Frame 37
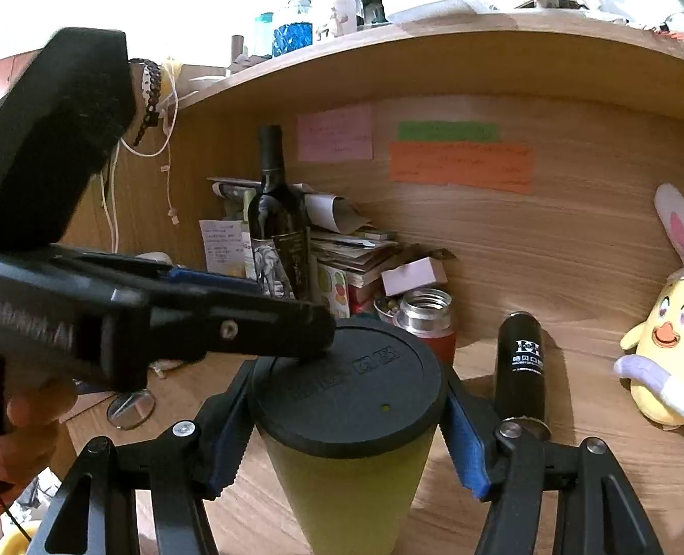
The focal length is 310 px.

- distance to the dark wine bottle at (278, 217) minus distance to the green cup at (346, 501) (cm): 28.1
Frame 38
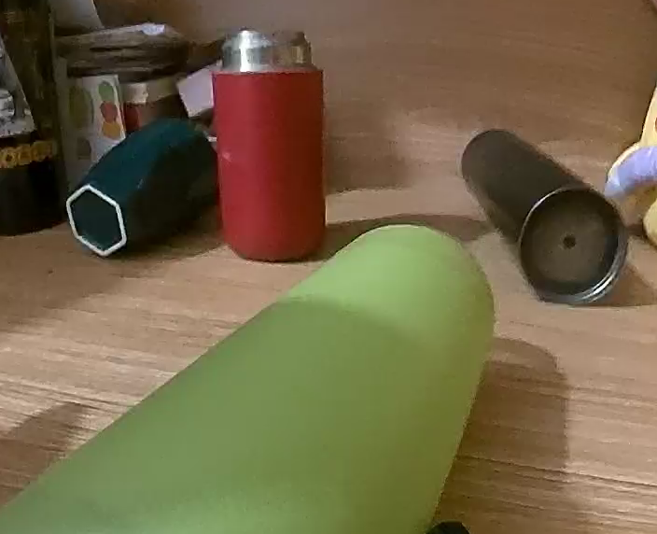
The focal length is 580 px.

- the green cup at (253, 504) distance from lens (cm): 6.9
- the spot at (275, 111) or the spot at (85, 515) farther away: spot at (275, 111)
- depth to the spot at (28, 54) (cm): 35.0
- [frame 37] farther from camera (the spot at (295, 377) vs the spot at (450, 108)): spot at (450, 108)
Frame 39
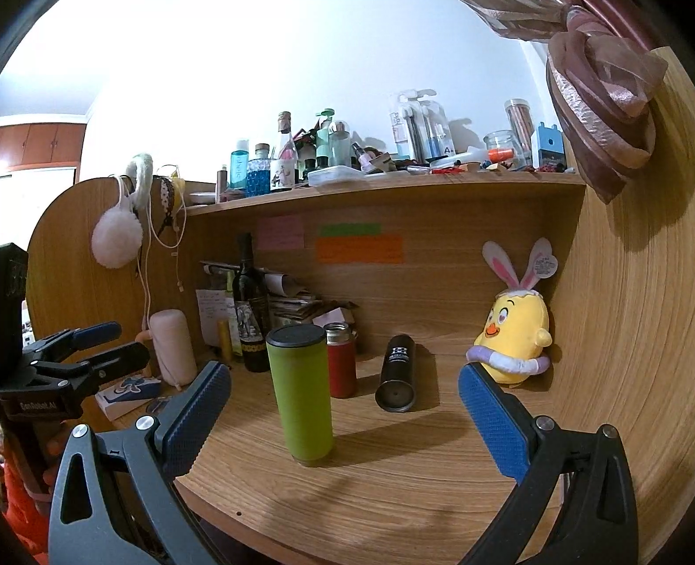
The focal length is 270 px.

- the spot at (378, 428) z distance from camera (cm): 36.5
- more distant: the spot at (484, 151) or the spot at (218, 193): spot at (218, 193)
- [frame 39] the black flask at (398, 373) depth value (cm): 40.9
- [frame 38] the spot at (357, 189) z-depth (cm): 49.7
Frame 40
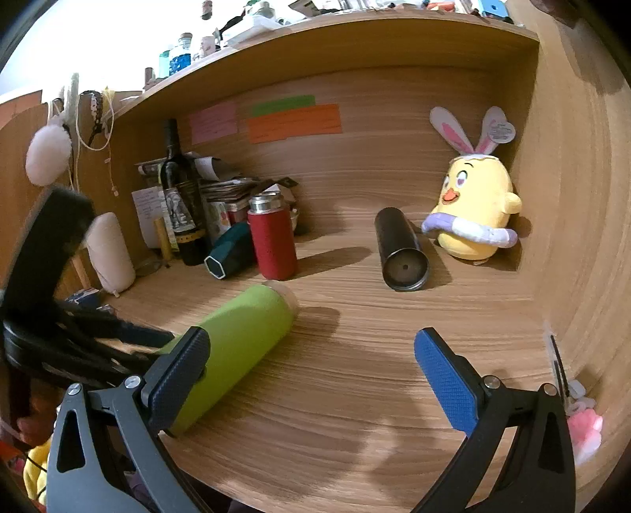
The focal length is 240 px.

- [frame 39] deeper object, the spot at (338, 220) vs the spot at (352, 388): spot at (338, 220)
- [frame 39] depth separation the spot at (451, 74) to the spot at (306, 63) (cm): 11.4
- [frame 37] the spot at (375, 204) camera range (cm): 48.9
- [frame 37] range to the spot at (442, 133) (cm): 38.8
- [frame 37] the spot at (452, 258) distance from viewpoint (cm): 44.2
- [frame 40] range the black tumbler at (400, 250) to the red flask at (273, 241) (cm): 17.3
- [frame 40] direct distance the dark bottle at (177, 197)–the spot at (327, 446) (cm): 44.2
